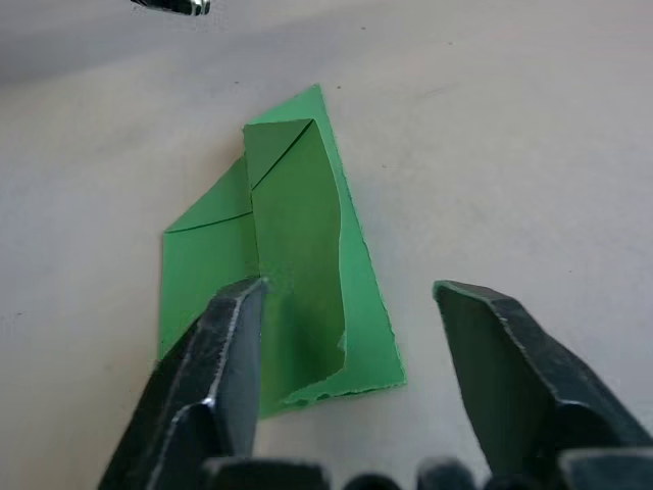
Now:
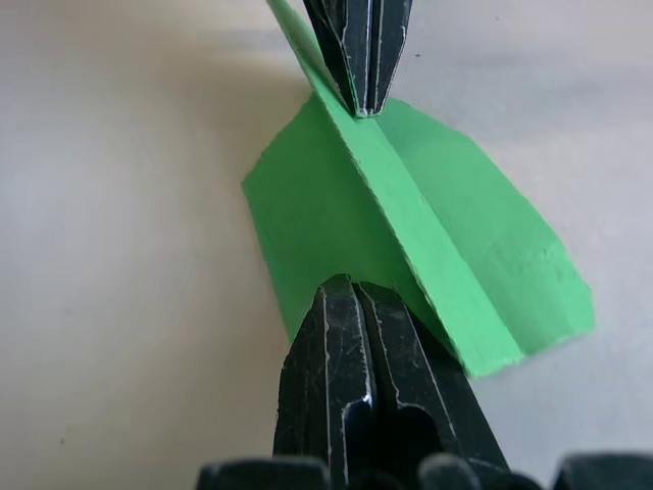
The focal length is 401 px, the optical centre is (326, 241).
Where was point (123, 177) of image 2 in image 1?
[138, 249]
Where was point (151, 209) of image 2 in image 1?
[160, 271]
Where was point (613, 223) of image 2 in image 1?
[567, 208]
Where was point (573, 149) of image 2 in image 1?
[525, 146]
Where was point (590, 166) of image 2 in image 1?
[542, 159]
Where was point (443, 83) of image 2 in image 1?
[395, 113]
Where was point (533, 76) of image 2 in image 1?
[482, 86]
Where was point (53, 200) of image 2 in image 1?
[88, 277]
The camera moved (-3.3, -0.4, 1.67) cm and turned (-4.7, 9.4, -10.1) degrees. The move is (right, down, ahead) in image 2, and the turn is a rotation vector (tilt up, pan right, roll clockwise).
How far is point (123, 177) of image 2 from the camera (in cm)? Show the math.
Same point in image 1: (138, 249)
Lens distortion: small
Without the rotation = (138, 249) rotated by (4.7, -9.4, 10.1) degrees = (54, 173)
Shift in x = 54 - 123 = -69 px
Pixels from centre = 54 - 326 = -272 px
Depth = (focal length × move right - pixels from centre × move ahead) / shift = (401 × (-3.3) - (-272) × 1.67) / (-69) = (-1323.3 - (-454.24)) / (-69) = -869.06 / (-69) = 12.6 cm
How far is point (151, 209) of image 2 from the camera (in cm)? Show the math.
Same point in image 1: (160, 271)
Lens distortion: small
Without the rotation = (160, 271) rotated by (4.7, -9.4, 10.1) degrees = (77, 201)
Shift in x = 77 - 151 = -74 px
Pixels from centre = 77 - 326 = -249 px
Depth = (focal length × move right - pixels from centre × move ahead) / shift = (401 × (-3.3) - (-249) × 1.67) / (-74) = (-1323.3 - (-415.83)) / (-74) = -907.47 / (-74) = 12.3 cm
